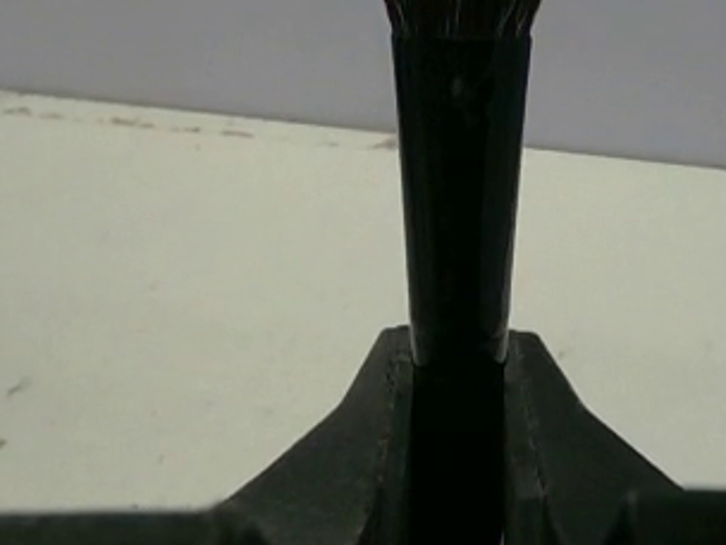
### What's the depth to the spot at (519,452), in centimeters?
~9.6 centimeters

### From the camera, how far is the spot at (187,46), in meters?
~0.485 meters

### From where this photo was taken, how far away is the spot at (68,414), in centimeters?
~38.6 centimeters

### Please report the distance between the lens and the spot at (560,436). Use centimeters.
~9.9 centimeters

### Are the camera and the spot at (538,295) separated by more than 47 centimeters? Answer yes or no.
no

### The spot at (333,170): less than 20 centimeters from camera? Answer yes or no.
no

